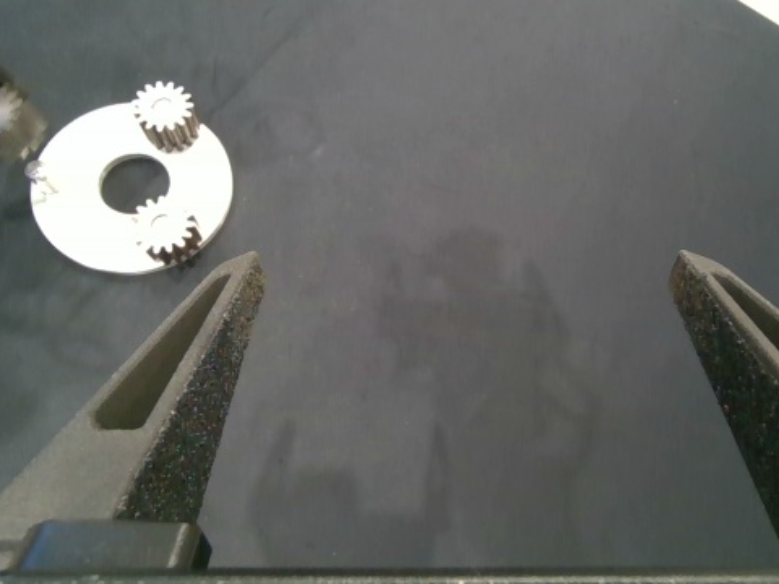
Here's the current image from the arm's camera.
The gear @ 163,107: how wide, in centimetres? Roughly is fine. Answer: 4cm
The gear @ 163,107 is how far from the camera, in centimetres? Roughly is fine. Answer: 38cm
